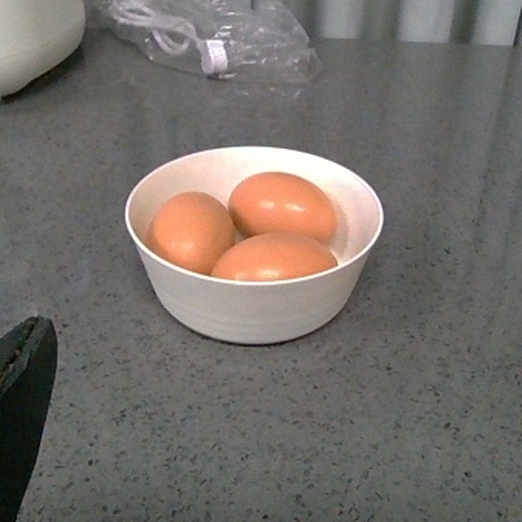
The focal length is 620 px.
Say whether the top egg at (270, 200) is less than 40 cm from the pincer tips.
Yes
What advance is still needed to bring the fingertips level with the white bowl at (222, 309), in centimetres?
12.1 cm from the fingertips.
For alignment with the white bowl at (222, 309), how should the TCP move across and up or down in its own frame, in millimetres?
Go 18 mm to the left and 96 mm down.
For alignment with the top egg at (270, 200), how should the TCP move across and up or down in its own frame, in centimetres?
The alignment correction needed for the top egg at (270, 200) in the end effector's frame is 0.3 cm to the right and 8.4 cm down.
